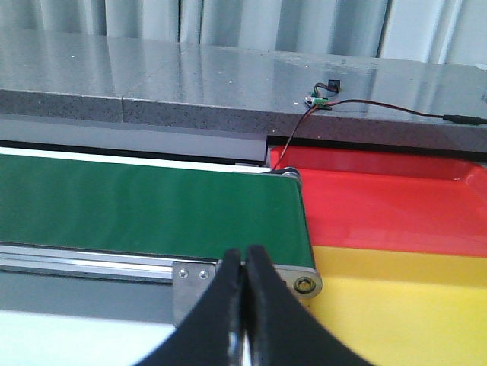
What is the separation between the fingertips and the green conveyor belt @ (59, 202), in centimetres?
28.2 centimetres
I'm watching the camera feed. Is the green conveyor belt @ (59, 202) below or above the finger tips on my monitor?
above
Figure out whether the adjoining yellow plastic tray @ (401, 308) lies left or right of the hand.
right
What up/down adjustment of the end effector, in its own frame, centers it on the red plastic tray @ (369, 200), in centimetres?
down 14.7 centimetres
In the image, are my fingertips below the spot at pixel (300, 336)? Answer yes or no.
no
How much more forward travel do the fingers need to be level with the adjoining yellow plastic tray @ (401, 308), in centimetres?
18.3 centimetres
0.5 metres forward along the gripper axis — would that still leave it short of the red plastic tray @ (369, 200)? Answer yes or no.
no
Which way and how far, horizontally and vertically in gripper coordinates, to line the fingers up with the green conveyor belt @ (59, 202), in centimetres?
left 17.0 centimetres, down 7.4 centimetres
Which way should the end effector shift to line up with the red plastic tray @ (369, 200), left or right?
right
